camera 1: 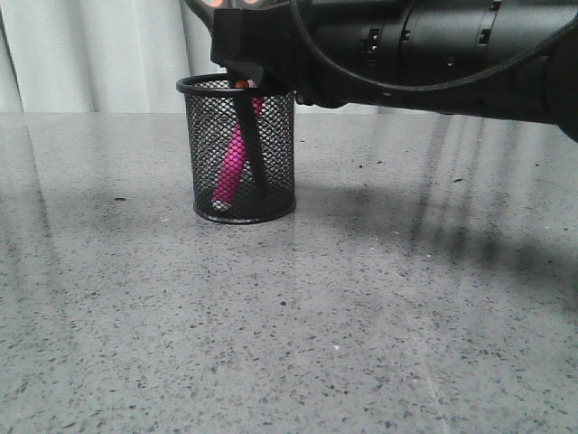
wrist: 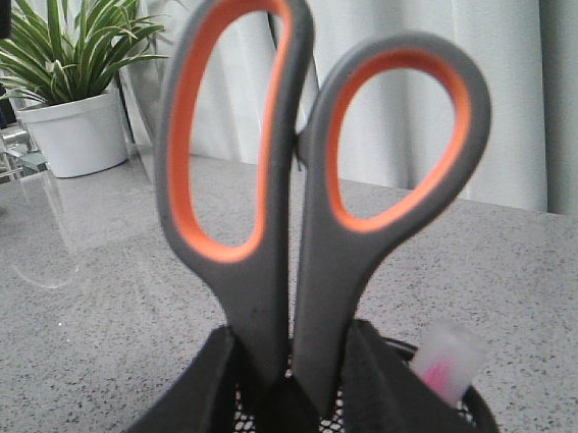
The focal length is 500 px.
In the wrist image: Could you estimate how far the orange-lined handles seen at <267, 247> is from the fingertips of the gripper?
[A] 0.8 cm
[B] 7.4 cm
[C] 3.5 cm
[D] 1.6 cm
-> [C]
